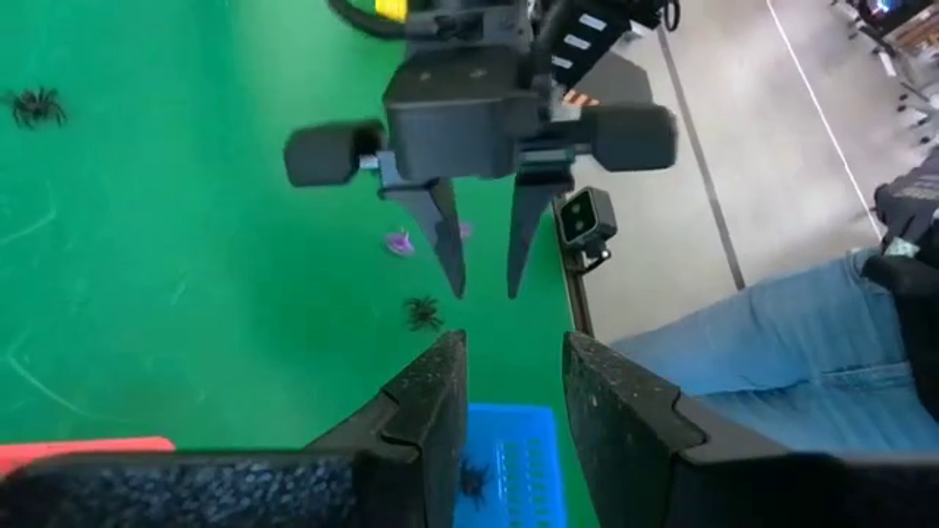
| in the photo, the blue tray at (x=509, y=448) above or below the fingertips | below |
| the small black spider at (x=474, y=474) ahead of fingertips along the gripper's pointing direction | 0.16 metres |
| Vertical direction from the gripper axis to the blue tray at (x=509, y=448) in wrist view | down |
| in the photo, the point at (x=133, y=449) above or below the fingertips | below |
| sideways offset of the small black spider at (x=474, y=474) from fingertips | left 0.01 metres |
